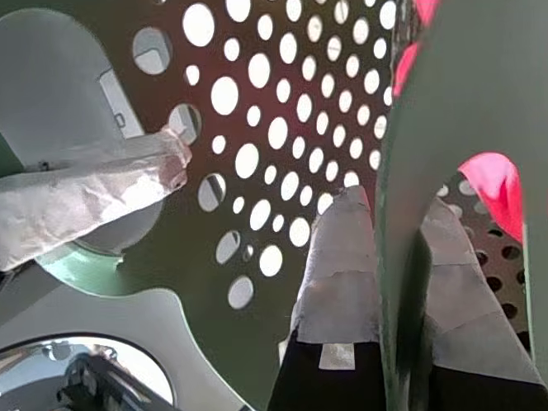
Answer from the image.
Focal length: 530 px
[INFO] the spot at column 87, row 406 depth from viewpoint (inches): 23.3
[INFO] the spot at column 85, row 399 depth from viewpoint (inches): 23.4
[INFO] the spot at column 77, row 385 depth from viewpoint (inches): 23.8
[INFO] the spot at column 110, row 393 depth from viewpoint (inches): 23.3
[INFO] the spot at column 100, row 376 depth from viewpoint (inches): 23.4
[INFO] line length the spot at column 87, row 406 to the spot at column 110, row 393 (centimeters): 2.7
